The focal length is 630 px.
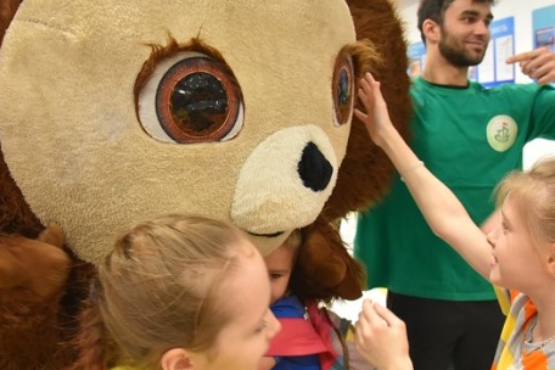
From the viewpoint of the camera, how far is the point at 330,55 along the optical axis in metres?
1.04

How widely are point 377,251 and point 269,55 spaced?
1020mm

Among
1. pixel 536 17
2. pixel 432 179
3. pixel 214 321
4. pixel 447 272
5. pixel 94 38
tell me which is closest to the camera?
pixel 214 321

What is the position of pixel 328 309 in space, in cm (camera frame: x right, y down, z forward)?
(9, 22, 110)

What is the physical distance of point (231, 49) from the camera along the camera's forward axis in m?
0.89

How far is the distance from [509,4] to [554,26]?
21.0 inches

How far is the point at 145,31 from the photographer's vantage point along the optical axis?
85cm

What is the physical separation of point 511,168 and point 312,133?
40.9 inches

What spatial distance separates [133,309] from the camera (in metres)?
0.72

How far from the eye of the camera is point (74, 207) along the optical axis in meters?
0.89

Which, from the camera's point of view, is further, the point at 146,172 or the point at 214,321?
the point at 146,172

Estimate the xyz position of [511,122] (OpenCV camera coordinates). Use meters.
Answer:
(0.63, -0.17, 1.81)

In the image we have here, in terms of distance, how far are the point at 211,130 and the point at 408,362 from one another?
44cm

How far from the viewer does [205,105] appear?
88 cm

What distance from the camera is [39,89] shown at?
33.6 inches

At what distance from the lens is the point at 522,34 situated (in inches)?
165

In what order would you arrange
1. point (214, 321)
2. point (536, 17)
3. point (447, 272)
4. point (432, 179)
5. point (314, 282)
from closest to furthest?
point (214, 321), point (314, 282), point (432, 179), point (447, 272), point (536, 17)

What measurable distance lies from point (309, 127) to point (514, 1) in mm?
3755

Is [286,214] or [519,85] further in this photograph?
[519,85]

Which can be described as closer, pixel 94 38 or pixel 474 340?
pixel 94 38

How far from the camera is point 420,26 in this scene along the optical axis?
2.04 meters

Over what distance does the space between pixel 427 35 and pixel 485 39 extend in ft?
0.52

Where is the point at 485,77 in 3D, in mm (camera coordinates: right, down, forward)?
(1466, -765, 4743)
